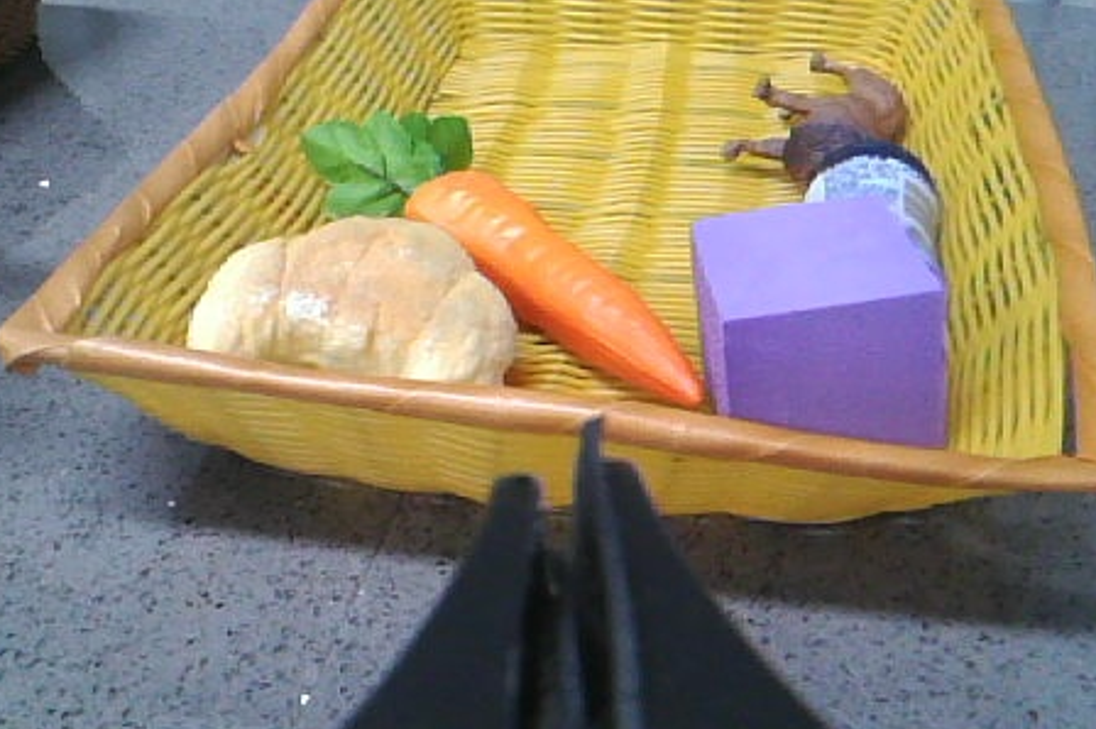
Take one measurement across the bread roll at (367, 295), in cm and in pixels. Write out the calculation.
True size: about 9.2 cm
Endpoints: (212, 278), (509, 311)
Size in pixels = sqrt((509 - 212)^2 + (311 - 278)^2) = 299 px
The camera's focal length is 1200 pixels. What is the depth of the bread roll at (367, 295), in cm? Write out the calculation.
Depth = focal length * true size / size in pixels = 1200 * 9.2 / 299 = 36.9 cm
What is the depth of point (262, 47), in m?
0.664
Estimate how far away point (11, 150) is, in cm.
55.4
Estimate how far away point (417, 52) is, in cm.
57.9
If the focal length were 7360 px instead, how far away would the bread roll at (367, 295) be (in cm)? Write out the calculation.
Depth = focal length * true size / size in pixels = 7360 * 9.2 / 299 = 226.5 cm
